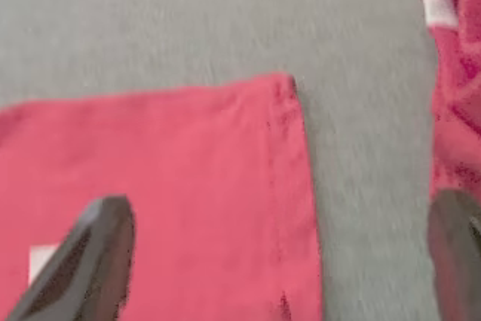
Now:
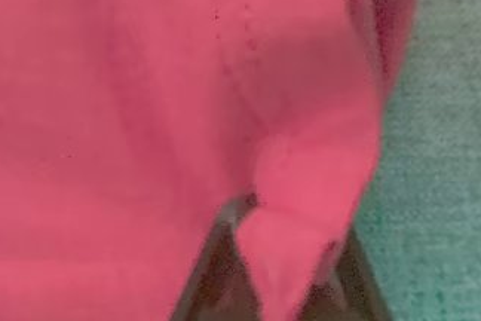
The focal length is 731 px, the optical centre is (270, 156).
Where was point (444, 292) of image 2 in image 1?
out of view
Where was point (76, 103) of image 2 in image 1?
out of view
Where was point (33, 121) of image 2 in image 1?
out of view
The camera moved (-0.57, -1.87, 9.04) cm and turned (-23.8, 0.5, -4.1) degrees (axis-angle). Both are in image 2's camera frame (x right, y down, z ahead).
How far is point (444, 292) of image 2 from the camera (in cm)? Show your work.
Same point in image 1: out of view, so can't triangulate
Depth: about 9.8 cm
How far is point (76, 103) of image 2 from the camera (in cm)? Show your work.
Same point in image 1: out of view, so can't triangulate
Depth: about 10.4 cm
